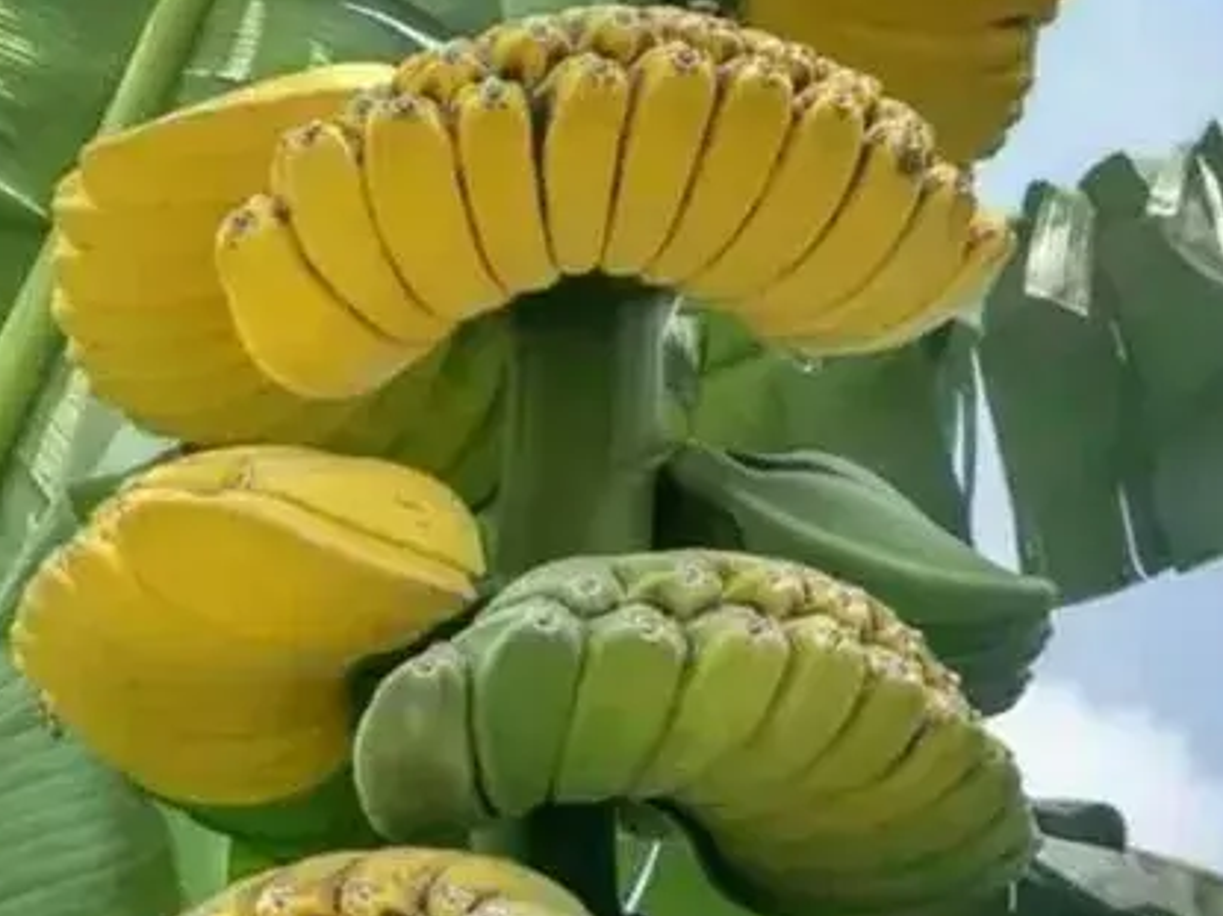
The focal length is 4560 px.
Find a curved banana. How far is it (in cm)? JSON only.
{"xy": [425, 207], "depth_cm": 181.7}
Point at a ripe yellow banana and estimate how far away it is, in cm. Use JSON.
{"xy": [794, 195], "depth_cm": 184.0}
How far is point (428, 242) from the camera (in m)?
1.831
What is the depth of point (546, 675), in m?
1.779
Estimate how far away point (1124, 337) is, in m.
2.293
